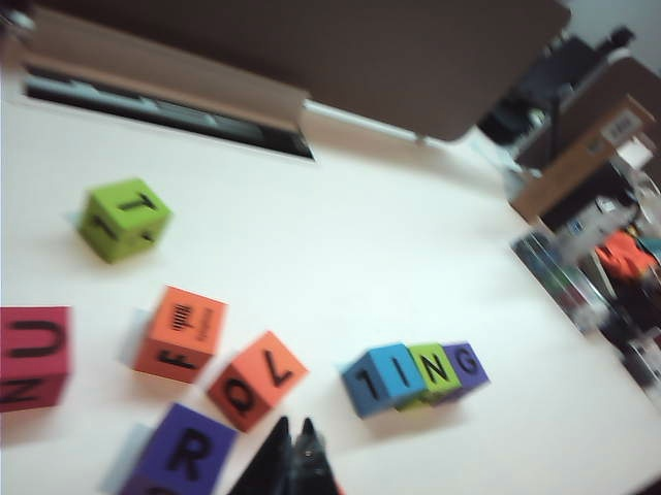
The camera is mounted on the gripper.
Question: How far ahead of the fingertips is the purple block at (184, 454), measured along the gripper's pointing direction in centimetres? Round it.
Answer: The along-axis distance from the fingertips to the purple block at (184, 454) works out to 13 centimetres.

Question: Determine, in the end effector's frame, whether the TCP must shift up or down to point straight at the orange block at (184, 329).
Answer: To aim directly at the orange block at (184, 329), the end effector must shift, in its own frame, down.

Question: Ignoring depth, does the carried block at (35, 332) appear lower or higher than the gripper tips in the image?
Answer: In the image, the carried block at (35, 332) appears higher than the gripper tips.

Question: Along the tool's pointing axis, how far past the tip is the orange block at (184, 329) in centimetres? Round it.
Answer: Counting only the direction the gripper points, the orange block at (184, 329) is ahead of the jaw tips by 22 centimetres.

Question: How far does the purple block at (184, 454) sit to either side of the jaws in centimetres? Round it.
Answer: For the fingers to line up with the purple block at (184, 454), the hand should shift 9 centimetres left.

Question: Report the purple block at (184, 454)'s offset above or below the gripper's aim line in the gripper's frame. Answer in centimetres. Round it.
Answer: The gripper's vertical error to the purple block at (184, 454), expressed in its own frame, is 18 centimetres down.

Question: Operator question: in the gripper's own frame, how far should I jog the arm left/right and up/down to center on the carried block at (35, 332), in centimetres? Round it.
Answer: To center the carried block at (35, 332) on the tool axis, the gripper moves 19 centimetres left and 11 centimetres down.

